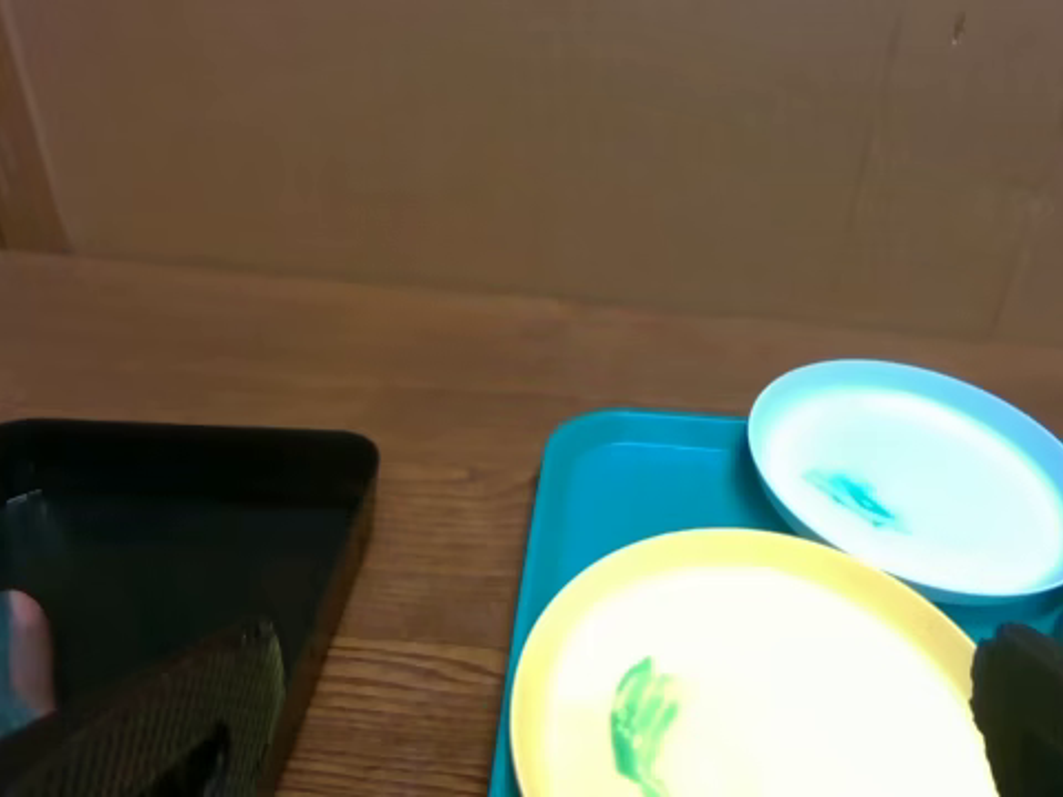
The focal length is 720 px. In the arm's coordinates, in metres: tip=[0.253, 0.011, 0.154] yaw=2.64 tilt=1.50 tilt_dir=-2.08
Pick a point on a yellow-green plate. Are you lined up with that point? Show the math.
Yellow-green plate: pixel (762, 663)
Where the gripper would land if lowered vertically: below the image
Error right in the image ≈ 0.071 m
Error up in the image ≈ 0.137 m
Image right, in the arm's axes = (cos(yaw), sin(yaw)) = (cos(2.64), sin(2.64)) = (-0.877, 0.481)
Image up, in the arm's axes = (-sin(yaw), cos(yaw)) = (-0.481, -0.877)
Move = error right × image right + error up × image up = 0.071 × (-0.877, 0.481) + 0.137 × (-0.481, -0.877) = (-0.128, -0.086) m
New position = tip + move = (0.253, 0.011) + (-0.128, -0.086) = (0.125, -0.075) m
Length of the move = √((-0.128)² + (-0.086)²) = 0.154 m
Lined up (within 0.02 m)? 0.154 ≥ 0.02, so no
